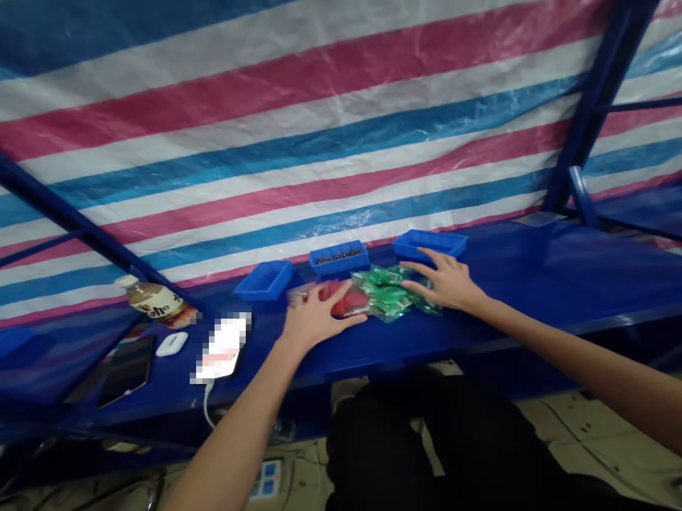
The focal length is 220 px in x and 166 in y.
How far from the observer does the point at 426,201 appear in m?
0.60

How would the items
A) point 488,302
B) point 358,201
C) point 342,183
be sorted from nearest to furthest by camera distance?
point 488,302
point 342,183
point 358,201

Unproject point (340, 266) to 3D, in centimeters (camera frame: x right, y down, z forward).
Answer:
(-0.2, 3.7, 55.1)

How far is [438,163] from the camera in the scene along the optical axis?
1.856ft

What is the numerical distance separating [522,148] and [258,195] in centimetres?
64.6

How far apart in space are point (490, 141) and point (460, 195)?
0.528 ft

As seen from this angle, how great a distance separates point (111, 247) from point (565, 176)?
1155mm

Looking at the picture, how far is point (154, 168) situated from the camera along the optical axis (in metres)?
0.49

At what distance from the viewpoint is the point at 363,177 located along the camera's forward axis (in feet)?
1.76

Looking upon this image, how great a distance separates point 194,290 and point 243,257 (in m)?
0.22

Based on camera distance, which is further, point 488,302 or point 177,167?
point 177,167

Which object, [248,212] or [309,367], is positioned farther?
[248,212]

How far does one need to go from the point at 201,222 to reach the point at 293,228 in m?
0.24

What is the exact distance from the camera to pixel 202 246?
639mm

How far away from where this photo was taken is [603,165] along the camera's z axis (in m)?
0.58

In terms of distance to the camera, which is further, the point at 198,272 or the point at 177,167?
the point at 198,272

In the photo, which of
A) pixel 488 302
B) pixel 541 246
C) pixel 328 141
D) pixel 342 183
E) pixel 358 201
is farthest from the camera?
pixel 541 246

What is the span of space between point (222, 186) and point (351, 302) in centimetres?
47.5

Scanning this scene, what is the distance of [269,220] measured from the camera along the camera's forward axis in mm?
626

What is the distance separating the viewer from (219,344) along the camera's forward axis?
1.422 ft

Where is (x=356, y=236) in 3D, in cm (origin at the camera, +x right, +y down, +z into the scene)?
(4.6, -7.3, 65.9)

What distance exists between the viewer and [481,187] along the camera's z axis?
57.8 cm

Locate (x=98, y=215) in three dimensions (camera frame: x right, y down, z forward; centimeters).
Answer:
(-56.4, -12.3, 52.4)
